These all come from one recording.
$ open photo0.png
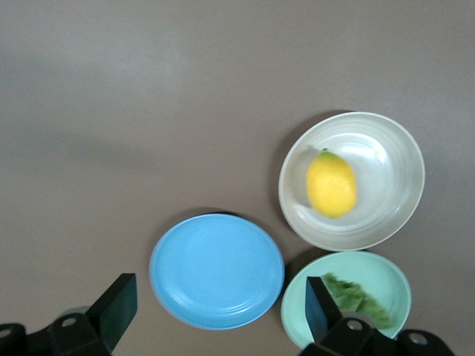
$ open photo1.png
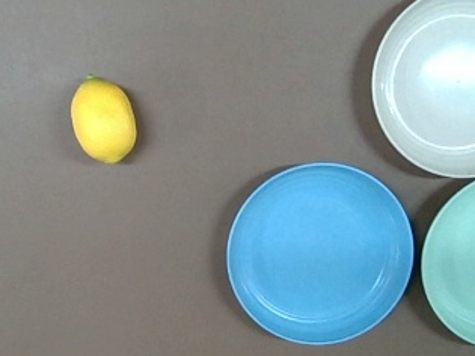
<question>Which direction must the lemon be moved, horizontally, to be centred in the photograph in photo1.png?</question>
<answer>Right</answer>
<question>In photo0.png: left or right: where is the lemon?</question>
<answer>Right</answer>
